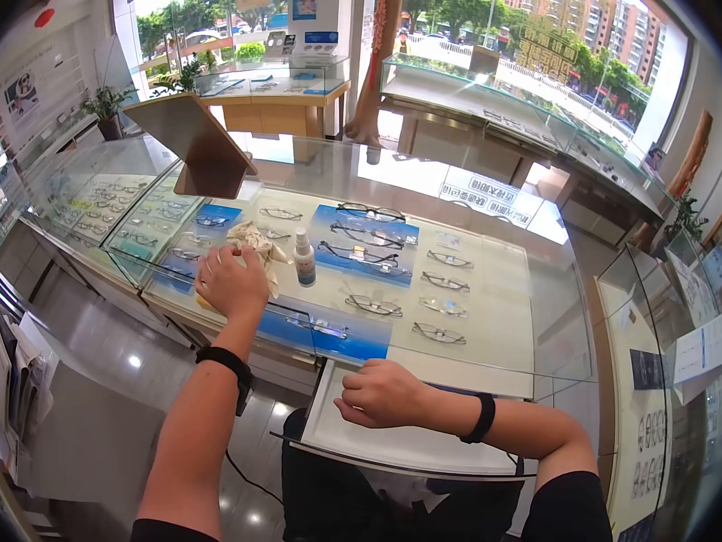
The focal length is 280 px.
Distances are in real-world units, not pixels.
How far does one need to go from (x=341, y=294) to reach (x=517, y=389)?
0.511m

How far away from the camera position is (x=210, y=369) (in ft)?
0.903

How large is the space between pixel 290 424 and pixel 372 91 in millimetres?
2122

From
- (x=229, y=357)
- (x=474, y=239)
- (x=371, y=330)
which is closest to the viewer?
(x=229, y=357)

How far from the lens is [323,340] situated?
23.26 inches

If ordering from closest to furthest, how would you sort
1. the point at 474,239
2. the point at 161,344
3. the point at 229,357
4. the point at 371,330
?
the point at 229,357 < the point at 371,330 < the point at 474,239 < the point at 161,344

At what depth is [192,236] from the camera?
73.0 cm

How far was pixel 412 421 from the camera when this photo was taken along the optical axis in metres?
0.316

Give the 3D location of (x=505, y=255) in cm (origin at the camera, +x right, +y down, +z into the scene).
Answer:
(46.3, -5.3, 80.0)

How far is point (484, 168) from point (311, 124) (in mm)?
1368

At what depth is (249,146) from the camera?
10.066 ft

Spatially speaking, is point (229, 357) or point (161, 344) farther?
point (161, 344)

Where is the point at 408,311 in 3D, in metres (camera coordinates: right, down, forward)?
(0.117, 0.099, 0.664)

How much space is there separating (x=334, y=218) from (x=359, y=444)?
1.955ft

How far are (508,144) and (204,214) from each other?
6.395 ft

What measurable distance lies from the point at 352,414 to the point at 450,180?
286.6 centimetres

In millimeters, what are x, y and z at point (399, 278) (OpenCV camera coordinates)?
(98, 19, 703)

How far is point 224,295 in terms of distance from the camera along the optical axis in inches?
15.19

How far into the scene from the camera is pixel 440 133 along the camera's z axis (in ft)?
6.080

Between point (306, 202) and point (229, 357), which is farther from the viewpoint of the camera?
point (306, 202)

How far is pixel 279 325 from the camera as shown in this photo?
1.971 ft

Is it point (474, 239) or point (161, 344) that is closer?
point (474, 239)

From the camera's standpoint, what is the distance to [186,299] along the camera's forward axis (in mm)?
651
